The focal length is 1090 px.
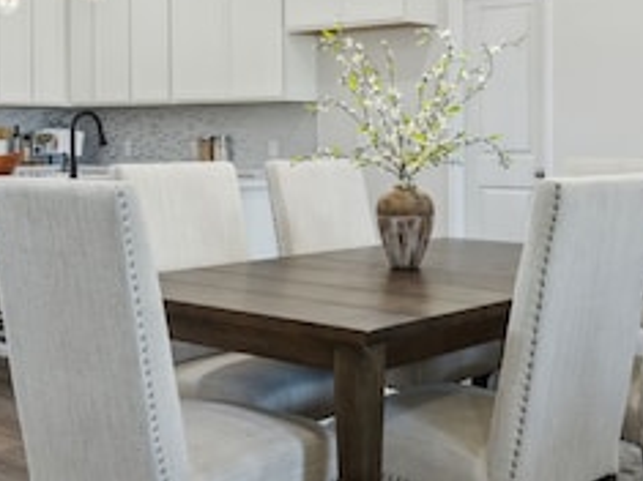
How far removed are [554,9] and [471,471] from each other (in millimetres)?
3805

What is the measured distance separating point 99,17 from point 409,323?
239 inches

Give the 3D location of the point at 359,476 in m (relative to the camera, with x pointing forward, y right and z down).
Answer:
(2.14, 0.07, 0.45)

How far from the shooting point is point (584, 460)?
7.76 feet

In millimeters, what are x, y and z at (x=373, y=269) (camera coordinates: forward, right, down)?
(2963, 141, 75)

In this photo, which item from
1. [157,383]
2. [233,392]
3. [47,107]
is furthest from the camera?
[47,107]

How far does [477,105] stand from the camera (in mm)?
5964

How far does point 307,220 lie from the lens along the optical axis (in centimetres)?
353

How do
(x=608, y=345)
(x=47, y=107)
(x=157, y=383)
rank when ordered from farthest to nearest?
(x=47, y=107)
(x=608, y=345)
(x=157, y=383)

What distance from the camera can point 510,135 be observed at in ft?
19.1

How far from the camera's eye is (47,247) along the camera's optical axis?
2013 mm

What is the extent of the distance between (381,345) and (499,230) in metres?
3.99

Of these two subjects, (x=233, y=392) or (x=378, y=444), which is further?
(x=233, y=392)

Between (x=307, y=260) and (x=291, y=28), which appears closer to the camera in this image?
(x=307, y=260)

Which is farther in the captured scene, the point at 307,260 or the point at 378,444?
the point at 307,260

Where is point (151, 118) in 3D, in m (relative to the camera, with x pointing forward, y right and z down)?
(7.82, -1.22, -0.88)

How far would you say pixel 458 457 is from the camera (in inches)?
88.5

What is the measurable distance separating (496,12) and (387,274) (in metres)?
3.35

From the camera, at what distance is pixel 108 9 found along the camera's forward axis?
24.9ft

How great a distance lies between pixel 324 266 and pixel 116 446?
109 cm

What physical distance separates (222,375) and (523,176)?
332cm

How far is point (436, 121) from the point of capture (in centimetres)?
286

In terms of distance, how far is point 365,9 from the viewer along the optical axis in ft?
19.8
